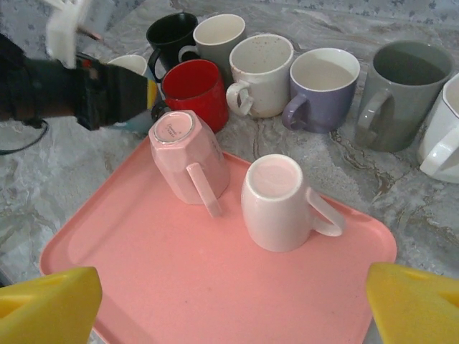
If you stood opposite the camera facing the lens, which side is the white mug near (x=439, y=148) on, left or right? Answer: left
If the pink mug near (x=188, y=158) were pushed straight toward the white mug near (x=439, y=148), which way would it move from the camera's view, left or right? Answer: right
